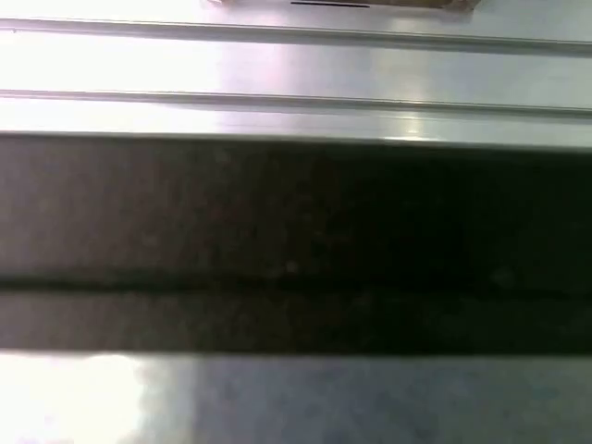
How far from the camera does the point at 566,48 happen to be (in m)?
0.212

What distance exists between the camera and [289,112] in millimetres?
204

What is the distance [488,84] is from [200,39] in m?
0.165

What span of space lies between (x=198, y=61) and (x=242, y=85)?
28 millimetres

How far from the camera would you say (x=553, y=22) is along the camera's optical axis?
0.694 ft

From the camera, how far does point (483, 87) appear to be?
0.209 m

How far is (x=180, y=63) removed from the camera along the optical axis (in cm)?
20.0

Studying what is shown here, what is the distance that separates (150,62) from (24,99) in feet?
0.231

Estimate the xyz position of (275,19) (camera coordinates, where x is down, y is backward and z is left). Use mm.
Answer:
(-115, -203, 11)

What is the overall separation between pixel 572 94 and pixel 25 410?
323mm

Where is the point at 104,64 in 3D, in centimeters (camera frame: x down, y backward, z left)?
(-8.8, -19.8, 10.3)

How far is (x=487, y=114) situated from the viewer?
0.689 ft

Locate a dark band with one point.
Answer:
(296, 240)

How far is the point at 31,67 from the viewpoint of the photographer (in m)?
0.196

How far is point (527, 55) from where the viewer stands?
21.1 centimetres
